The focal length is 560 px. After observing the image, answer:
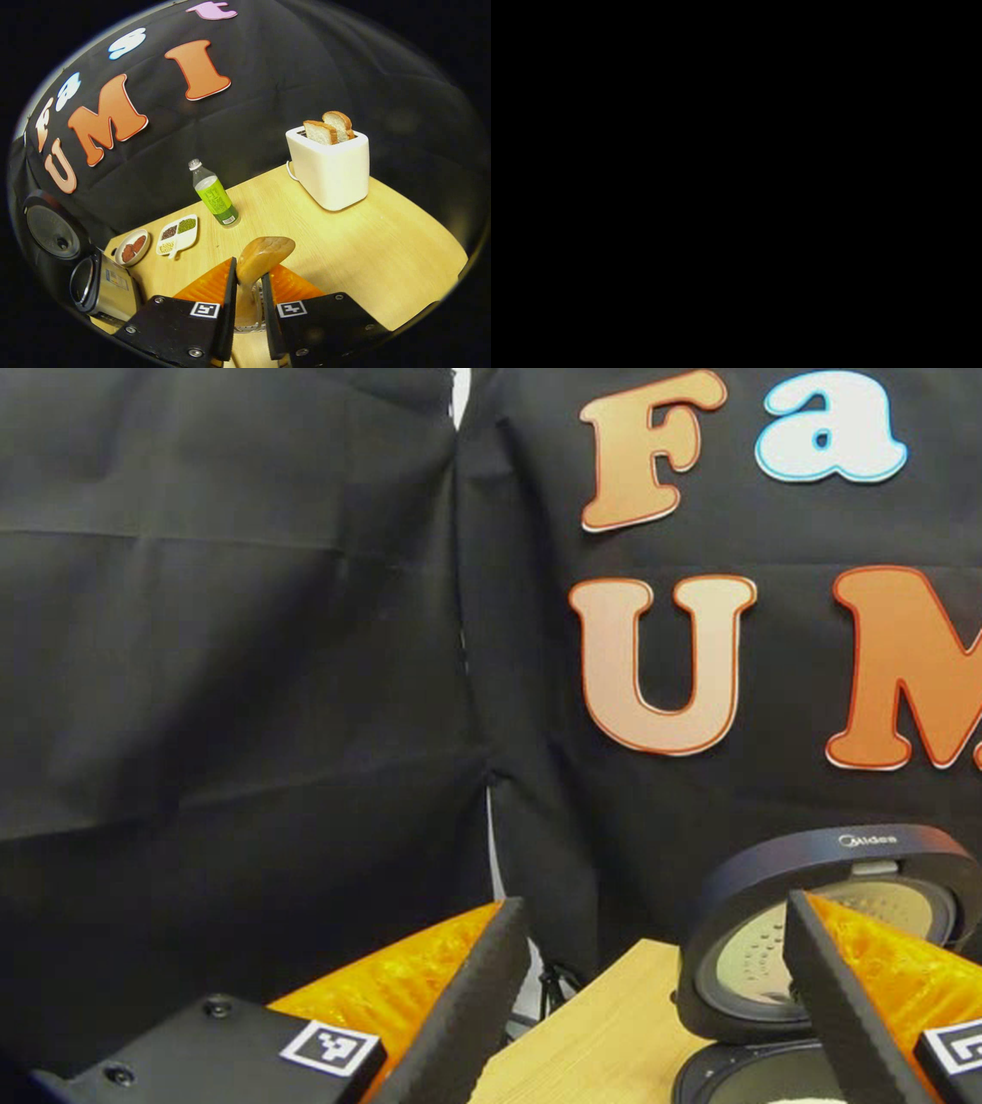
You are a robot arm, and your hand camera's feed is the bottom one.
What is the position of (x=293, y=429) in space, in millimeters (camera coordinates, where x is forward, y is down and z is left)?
(782, -569, 391)

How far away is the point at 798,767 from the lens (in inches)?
26.92

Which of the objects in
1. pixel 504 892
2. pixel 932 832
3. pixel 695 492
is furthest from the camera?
pixel 504 892

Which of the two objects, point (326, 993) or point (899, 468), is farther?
point (899, 468)

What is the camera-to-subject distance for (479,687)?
1116 mm

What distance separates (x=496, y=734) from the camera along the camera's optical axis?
1123mm

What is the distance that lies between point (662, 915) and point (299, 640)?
2.718ft

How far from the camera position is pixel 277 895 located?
79.0 centimetres

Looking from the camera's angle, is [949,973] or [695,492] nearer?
[949,973]

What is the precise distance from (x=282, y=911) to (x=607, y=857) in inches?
24.29

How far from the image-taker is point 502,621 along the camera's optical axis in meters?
1.080

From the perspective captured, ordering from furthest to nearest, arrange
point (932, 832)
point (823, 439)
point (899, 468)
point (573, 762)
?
point (573, 762) > point (823, 439) > point (899, 468) > point (932, 832)

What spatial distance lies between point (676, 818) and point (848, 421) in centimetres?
76.6

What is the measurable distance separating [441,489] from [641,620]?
1.881 ft

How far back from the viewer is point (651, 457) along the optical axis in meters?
0.773

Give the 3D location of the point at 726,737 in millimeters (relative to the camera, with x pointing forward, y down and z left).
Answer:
(761, 6, -347)

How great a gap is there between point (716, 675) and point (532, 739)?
447mm

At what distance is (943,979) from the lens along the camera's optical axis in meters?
0.077

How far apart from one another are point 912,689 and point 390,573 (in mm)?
881

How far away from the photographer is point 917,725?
1.798ft

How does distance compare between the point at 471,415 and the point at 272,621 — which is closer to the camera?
the point at 272,621

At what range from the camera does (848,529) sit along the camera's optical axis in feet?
1.865

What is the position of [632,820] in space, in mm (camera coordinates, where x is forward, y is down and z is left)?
(938, 174, -241)
